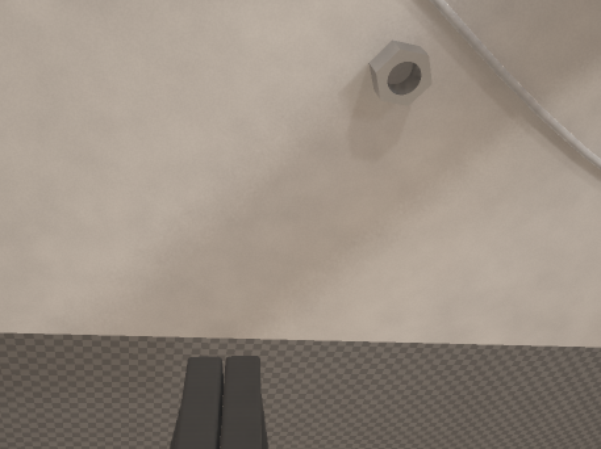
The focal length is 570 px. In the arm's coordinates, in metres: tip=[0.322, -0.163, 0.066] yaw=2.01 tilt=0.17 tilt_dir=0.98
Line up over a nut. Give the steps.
Nut: pixel (410, 82)
Going straight down, the gripper lands at: (212, 177)
Gap right in the image ≈ 0.076 m
Gap up in the image ≈ 0.039 m
Image right, in the arm's axes = (cos(yaw), sin(yaw)) = (cos(2.01), sin(2.01)) = (-0.425, 0.905)
Image up, in the arm's axes = (-sin(yaw), cos(yaw)) = (-0.905, -0.425)
Move = gap right × image right + gap up × image up = 0.076 × (-0.425, 0.905) + 0.039 × (-0.905, -0.425) = (-0.068, 0.052) m
Goal = tip + move = (0.322, -0.163) + (-0.068, 0.052) = (0.254, -0.111) m
Length of the move = √((-0.068)² + 0.052²) = 0.086 m
Already lined up (within 0.02 m)? 0.086 ≥ 0.02, so no
